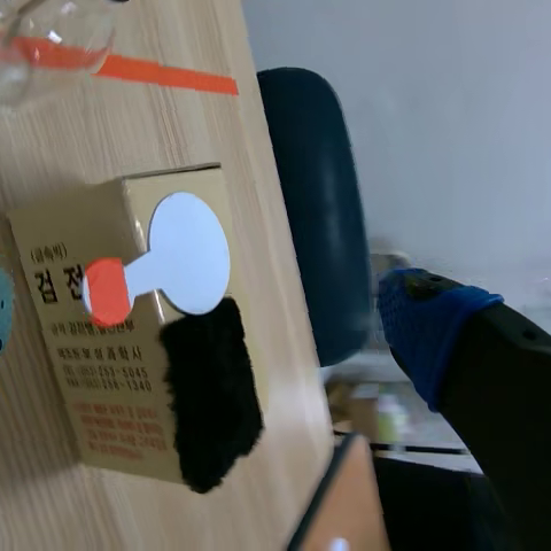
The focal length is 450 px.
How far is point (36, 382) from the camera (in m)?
0.286
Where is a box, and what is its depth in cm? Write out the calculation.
Location: (110, 370)
Edge pixels: (112, 181), (182, 480)
Size in the image = √((182 − 112)² + (480 − 181)²) = 307 px
True size ≈ 17.2 cm
Distance = focal length × true size / size in the image = 450 × 17.2 / 307 = 25.2 cm
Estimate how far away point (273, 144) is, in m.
0.645
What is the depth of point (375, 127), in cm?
153.7
